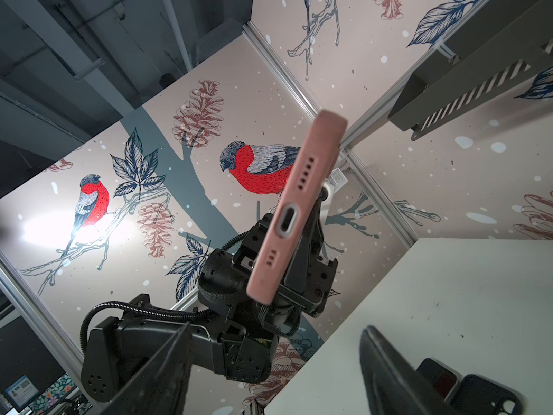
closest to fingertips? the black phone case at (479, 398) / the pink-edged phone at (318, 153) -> the pink-edged phone
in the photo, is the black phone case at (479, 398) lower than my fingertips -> yes
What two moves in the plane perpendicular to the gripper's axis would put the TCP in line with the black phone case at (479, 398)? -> right: 11.8 inches, down: 12.0 inches
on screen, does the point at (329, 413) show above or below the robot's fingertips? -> below
